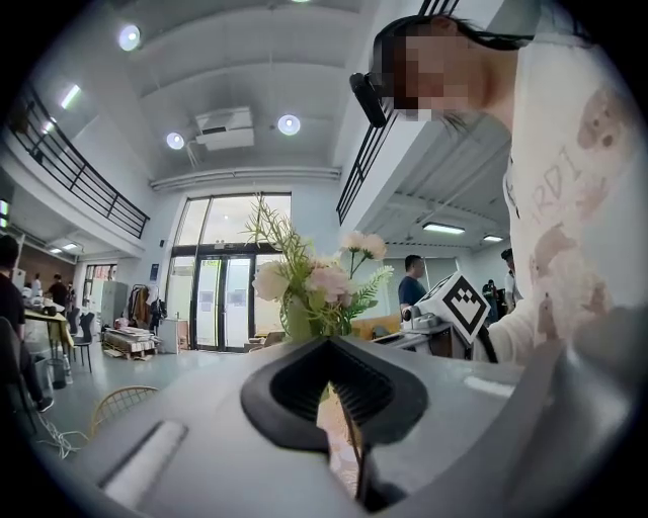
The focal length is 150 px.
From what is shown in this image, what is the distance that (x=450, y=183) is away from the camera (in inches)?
66.23

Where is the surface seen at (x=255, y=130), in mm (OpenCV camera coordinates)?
(-1841, -3451, 3113)

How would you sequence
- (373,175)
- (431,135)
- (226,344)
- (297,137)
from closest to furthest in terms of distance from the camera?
(431,135) < (373,175) < (226,344) < (297,137)

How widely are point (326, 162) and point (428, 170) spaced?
342.0 cm

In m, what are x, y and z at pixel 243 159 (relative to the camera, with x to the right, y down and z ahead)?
(-2.460, -3.039, 3.794)

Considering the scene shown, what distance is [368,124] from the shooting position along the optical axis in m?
2.137

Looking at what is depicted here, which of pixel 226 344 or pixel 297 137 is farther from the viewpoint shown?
pixel 297 137

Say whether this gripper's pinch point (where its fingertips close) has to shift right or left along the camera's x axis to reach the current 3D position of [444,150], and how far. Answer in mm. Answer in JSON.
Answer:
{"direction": "right", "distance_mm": 1313}

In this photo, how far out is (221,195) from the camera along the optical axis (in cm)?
394.9

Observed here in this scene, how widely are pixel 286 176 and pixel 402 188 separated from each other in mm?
3209

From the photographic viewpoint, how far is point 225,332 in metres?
2.980

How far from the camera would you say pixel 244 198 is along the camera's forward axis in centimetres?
404.4

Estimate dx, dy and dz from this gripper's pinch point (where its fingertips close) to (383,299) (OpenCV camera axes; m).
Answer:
(1.407, 0.929, 3.421)

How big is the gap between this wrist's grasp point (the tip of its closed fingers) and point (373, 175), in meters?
2.126

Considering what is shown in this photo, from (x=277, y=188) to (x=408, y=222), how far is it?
3.542 metres

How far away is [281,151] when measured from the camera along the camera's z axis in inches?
153.53

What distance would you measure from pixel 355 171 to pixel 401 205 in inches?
50.40

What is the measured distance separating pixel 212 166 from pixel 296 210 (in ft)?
10.118

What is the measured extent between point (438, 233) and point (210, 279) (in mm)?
5874

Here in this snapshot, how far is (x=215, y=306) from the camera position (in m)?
3.101

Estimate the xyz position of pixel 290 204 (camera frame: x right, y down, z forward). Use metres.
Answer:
(-0.997, -1.566, 4.138)

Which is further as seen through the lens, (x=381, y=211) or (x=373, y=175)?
(x=381, y=211)

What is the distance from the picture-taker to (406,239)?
2882 mm

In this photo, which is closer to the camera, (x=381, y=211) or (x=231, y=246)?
(x=381, y=211)

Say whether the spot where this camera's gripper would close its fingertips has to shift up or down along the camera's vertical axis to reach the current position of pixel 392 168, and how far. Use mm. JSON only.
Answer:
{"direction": "up", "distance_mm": 997}

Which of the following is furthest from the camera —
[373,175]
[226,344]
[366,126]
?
[226,344]

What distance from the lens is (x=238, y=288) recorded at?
3331 millimetres
